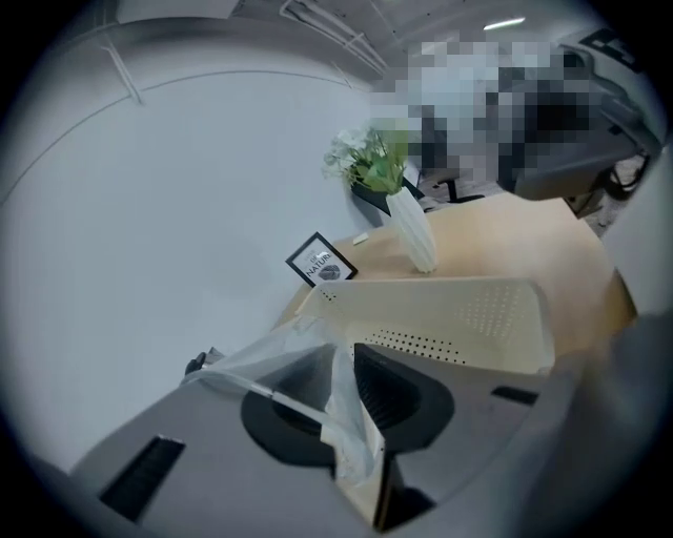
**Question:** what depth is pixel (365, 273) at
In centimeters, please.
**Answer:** about 51.9 centimeters

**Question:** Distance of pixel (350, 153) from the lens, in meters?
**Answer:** about 0.253 meters

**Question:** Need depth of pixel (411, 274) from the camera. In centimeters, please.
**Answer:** about 38.3 centimeters

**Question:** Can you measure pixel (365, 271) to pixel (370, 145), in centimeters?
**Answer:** about 37.3 centimeters

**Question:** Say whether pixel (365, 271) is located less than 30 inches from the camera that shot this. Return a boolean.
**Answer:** true

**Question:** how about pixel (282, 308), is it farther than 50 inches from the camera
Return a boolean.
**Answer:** false

